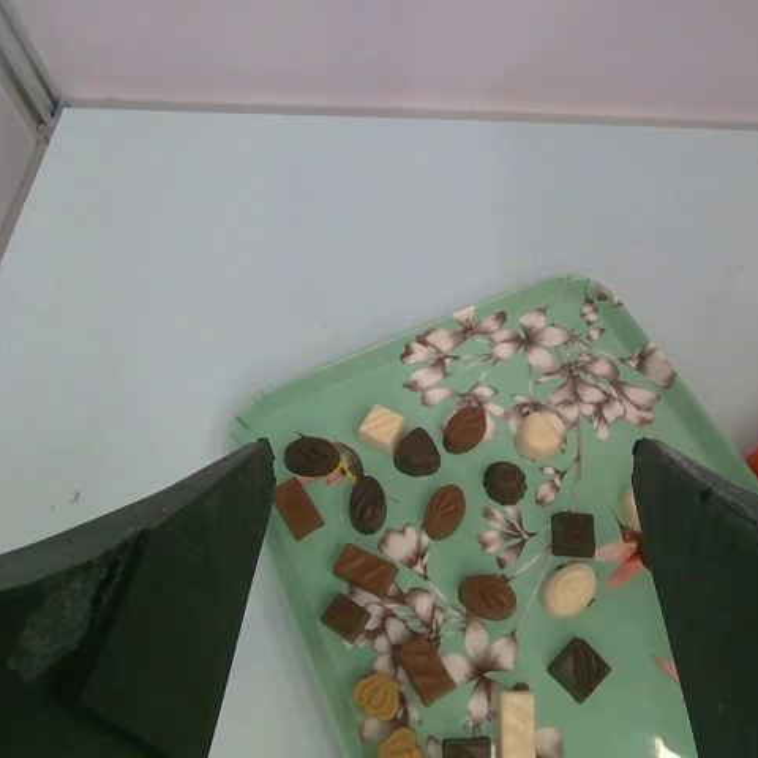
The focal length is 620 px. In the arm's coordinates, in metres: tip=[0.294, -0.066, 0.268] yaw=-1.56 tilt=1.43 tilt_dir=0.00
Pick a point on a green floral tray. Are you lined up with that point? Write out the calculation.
Green floral tray: pixel (556, 346)
Spot straight below the gripper: (427, 633)
Offset right in the picture ~ 0.094 m
Offset up in the picture ~ 0.206 m
Picture right, in the arm's axes = (cos(yaw), sin(yaw)) = (cos(-1.56), sin(-1.56)) = (0.011, -1.000)
Picture up, in the arm's axes = (-sin(yaw), cos(yaw)) = (1.000, 0.011)
Move = offset right * picture right + offset up * picture up = 0.094 * (0.011, -1.000) + 0.206 * (1.000, 0.011) = (0.207, -0.092) m
Goal = tip + move = (0.294, -0.066) + (0.207, -0.092) = (0.501, -0.158) m
Length of the move = sqrt(0.207**2 + (-0.092)**2) = 0.227 m
Lined up (within 0.02 m)? 0.227 >= 0.02, so no
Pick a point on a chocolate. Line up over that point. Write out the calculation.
Chocolate: pixel (577, 667)
Spot straight below the gripper: (427, 633)
Offset right in the picture ~ 0.086 m
Offset up in the picture ~ -0.019 m
Picture right, in the arm's axes = (cos(yaw), sin(yaw)) = (cos(-1.56), sin(-1.56)) = (0.011, -1.000)
Picture up, in the arm's axes = (-sin(yaw), cos(yaw)) = (1.000, 0.011)
Move = offset right * picture right + offset up * picture up = 0.086 * (0.011, -1.000) + (-0.019) * (1.000, 0.011) = (-0.018, -0.086) m
Goal = tip + move = (0.294, -0.066) + (-0.018, -0.086) = (0.276, -0.152) m
Length of the move = sqrt((-0.018)**2 + (-0.086)**2) = 0.088 m
Lined up already (within 0.02 m)? 0.088 >= 0.02, so no
